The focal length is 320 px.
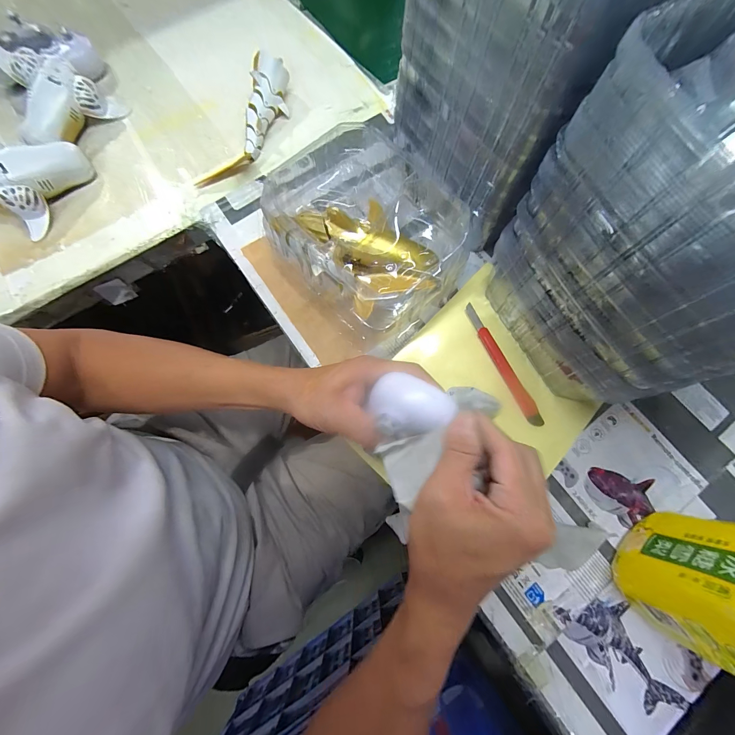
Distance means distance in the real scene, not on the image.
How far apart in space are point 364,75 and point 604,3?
0.418m

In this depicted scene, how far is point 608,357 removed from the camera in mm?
266

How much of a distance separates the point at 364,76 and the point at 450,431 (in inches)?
22.50

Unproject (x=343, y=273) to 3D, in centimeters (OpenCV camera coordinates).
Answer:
(-2.6, -10.2, 34.7)

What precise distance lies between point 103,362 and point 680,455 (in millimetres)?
613

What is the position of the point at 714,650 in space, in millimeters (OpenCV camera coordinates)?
(251, 204, 231)

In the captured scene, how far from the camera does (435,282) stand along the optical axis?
1.097 feet

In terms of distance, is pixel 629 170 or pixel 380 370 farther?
pixel 380 370

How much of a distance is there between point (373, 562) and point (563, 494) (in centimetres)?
79.2

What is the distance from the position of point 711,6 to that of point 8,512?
0.495m

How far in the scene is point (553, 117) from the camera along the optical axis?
0.256 metres

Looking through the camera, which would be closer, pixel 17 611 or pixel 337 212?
pixel 17 611

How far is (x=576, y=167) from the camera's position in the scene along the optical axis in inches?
8.80

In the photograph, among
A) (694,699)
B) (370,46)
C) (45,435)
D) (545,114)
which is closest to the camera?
(45,435)

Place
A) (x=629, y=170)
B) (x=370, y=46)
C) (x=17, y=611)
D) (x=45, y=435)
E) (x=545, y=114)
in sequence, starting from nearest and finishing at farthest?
(x=17, y=611) < (x=629, y=170) < (x=45, y=435) < (x=545, y=114) < (x=370, y=46)

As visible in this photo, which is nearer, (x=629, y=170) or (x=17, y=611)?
(x=17, y=611)

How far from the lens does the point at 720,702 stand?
0.935 ft

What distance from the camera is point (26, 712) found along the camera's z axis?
136mm

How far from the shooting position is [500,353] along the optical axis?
373mm

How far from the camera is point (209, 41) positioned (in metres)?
0.540

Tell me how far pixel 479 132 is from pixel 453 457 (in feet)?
0.977

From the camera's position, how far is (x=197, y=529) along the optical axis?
0.989 ft

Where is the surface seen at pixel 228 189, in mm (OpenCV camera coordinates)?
(-189, -242, 434)
